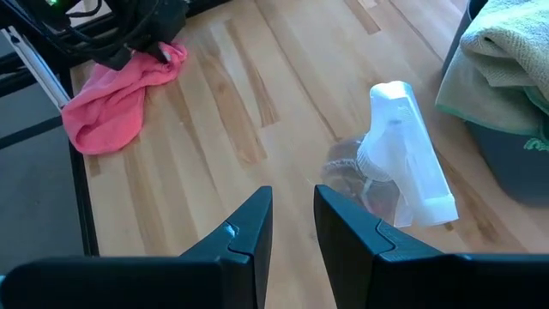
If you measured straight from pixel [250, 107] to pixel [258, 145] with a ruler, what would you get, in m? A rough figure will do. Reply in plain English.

Taking depth into account, pixel [250, 107] and pixel [258, 145] are 0.07 meters apart.

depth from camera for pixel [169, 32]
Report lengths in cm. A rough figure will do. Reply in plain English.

From the lens, pixel [169, 32] is about 40 centimeters away.

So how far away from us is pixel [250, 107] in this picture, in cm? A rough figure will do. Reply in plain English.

From where the picture was taken, pixel [250, 107] is about 45 centimeters away.

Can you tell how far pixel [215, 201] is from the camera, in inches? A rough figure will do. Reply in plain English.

Pixel [215, 201] has a depth from the camera of 16 inches.

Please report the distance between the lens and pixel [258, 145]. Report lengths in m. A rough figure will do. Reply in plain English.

Looking through the camera, pixel [258, 145] is about 0.42 meters away.

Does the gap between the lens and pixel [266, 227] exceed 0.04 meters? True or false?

True

